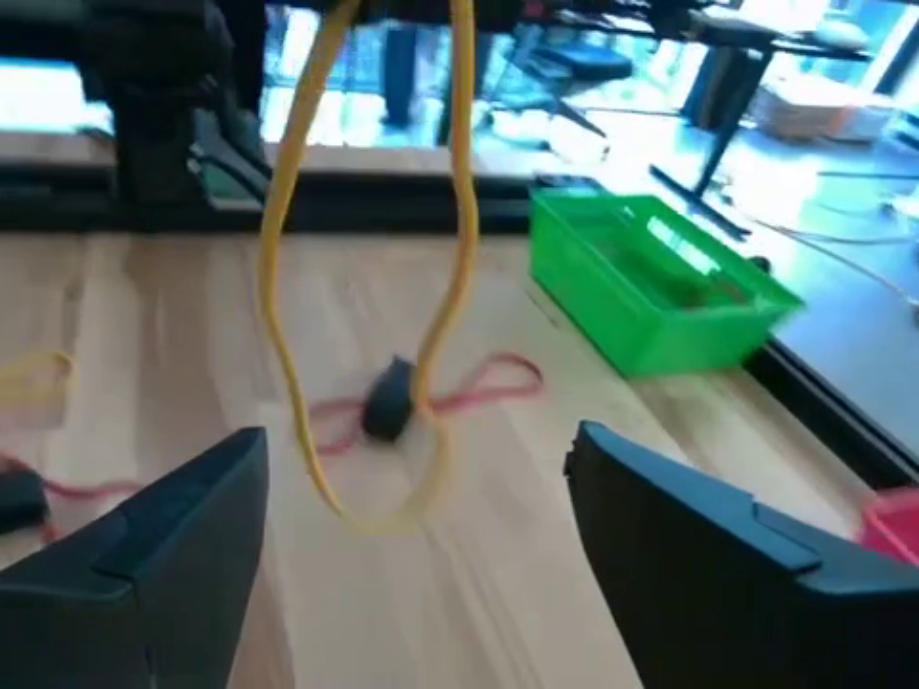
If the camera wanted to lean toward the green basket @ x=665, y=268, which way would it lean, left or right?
Right

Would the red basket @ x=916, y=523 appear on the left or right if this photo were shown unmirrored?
Right

